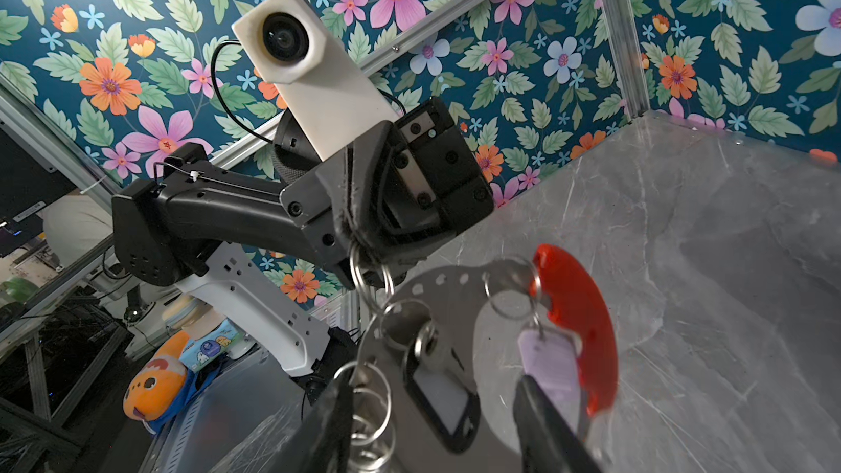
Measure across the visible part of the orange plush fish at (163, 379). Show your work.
Actual size ≈ 9.7 cm
Endpoints: (145, 365), (179, 391)
Apparent size = √((179 - 145)² + (391 - 365)²) = 43 px
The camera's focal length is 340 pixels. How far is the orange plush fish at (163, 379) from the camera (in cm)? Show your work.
Distance = focal length · actual size / apparent size = 340 · 9.7 / 43 = 76.7 cm
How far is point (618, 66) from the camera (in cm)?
77.0
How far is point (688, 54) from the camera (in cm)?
62.6
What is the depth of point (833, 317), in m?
0.354
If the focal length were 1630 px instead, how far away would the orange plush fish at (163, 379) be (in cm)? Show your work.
Distance = focal length · actual size / apparent size = 1630 · 9.7 / 43 = 367.7 cm
